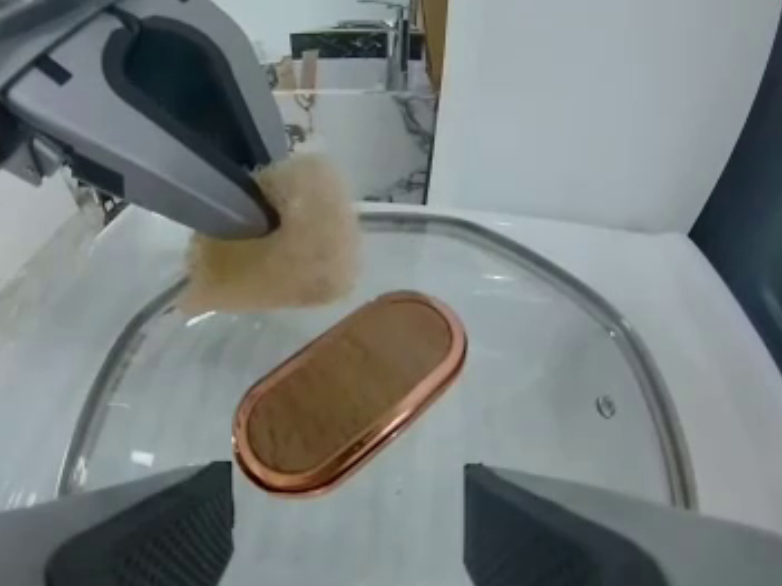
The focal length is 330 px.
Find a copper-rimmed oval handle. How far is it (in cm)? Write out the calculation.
Location: (355, 393)
Opposite edges: (309, 341), (387, 441)
Apparent size = sqrt((387 - 309)^2 + (441 - 341)^2) = 127 px
Real size: about 3.6 cm
Depth = focal length * real size / apparent size = 330 * 3.6 / 127 = 9.4 cm
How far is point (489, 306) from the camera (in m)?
0.208
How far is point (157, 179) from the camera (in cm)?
9.9
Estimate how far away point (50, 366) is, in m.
0.173
